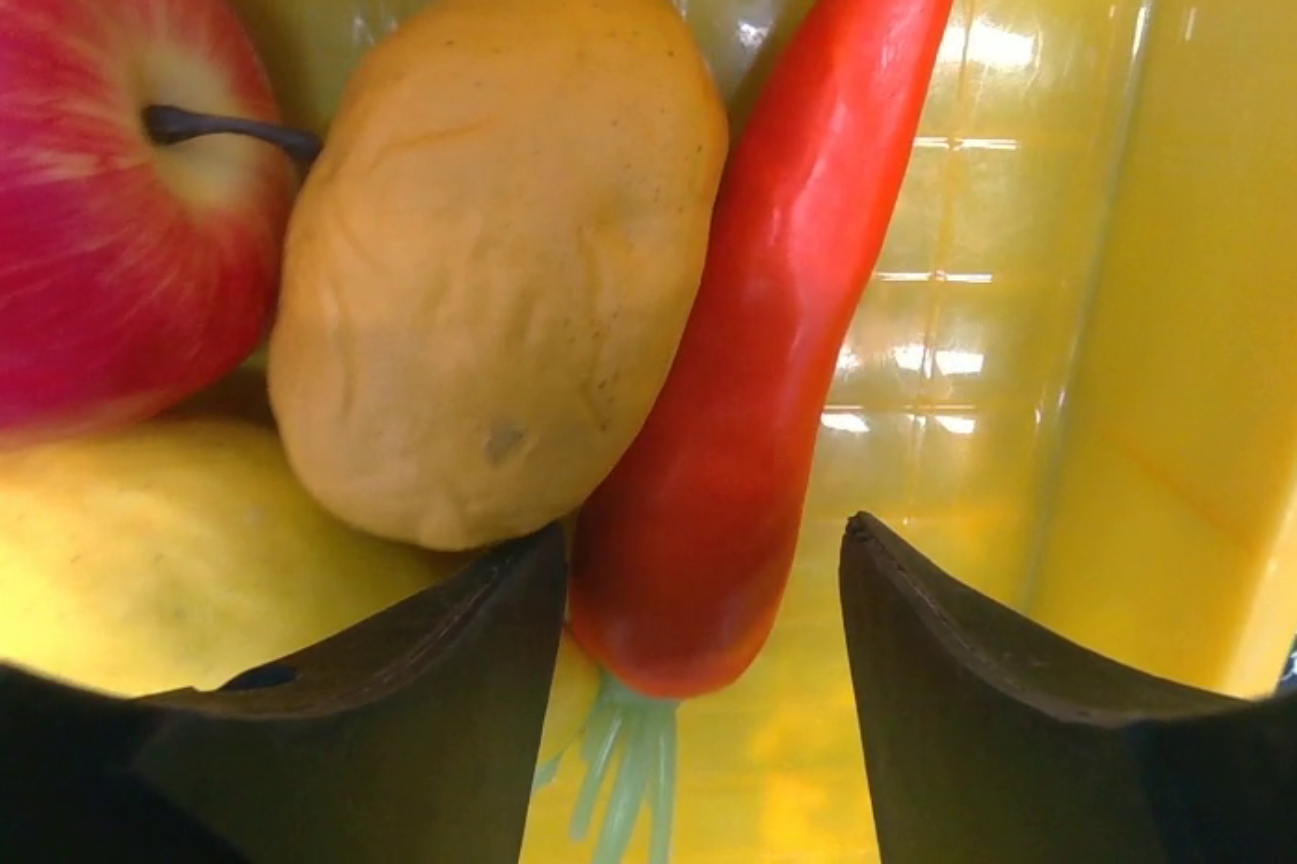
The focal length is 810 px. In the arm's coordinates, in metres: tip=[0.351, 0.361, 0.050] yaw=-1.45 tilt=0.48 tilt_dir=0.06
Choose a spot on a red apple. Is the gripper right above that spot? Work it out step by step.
Red apple: at (99, 231)
Spot straight below the gripper: (668, 521)
Offset right in the picture ≈ -0.061 m
Offset up in the picture ≈ 0.060 m
Picture right, in the arm's axes = (cos(yaw), sin(yaw)) = (cos(-1.45), sin(-1.45)) = (0.121, -0.993)
Picture up, in the arm's axes = (-sin(yaw), cos(yaw)) = (0.993, 0.121)
Move = offset right · picture right + offset up · picture up = -0.061 · (0.121, -0.993) + 0.060 · (0.993, 0.121) = (0.052, 0.068) m
Goal = tip + move = (0.351, 0.361) + (0.052, 0.068) = (0.403, 0.429) m
Length of the move = √(0.052² + 0.068²) = 0.086 m
Lined up (within 0.02 m)? 0.086 ≥ 0.02, so no
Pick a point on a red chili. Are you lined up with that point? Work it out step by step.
Red chili: at (684, 539)
Spot straight below the gripper: (668, 521)
Offset right in the picture ≈ 0.002 m
Offset up in the picture ≈ 0.002 m
Picture right, in the arm's axes = (cos(yaw), sin(yaw)) = (cos(-1.45), sin(-1.45)) = (0.121, -0.993)
Picture up, in the arm's axes = (-sin(yaw), cos(yaw)) = (0.993, 0.121)
Move = offset right · picture right + offset up · picture up = 0.002 · (0.121, -0.993) + 0.002 · (0.993, 0.121) = (0.002, -0.002) m
Goal = tip + move = (0.351, 0.361) + (0.002, -0.002) = (0.353, 0.359) m
Length of the move = √(0.002² + (-0.002)²) = 0.003 m
Lined up (within 0.02 m)? 0.003 < 0.02, so yes
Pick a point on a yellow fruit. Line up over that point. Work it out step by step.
Yellow fruit: at (498, 231)
Spot straight below the gripper: (668, 521)
Offset right in the picture ≈ -0.019 m
Offset up in the picture ≈ 0.058 m
Picture right, in the arm's axes = (cos(yaw), sin(yaw)) = (cos(-1.45), sin(-1.45)) = (0.121, -0.993)
Picture up, in the arm's axes = (-sin(yaw), cos(yaw)) = (0.993, 0.121)
Move = offset right · picture right + offset up · picture up = -0.019 · (0.121, -0.993) + 0.058 · (0.993, 0.121) = (0.055, 0.026) m
Goal = tip + move = (0.351, 0.361) + (0.055, 0.026) = (0.406, 0.387) m
Length of the move = √(0.055² + 0.026²) = 0.061 m
Lined up already (within 0.02 m)? 0.061 ≥ 0.02, so no
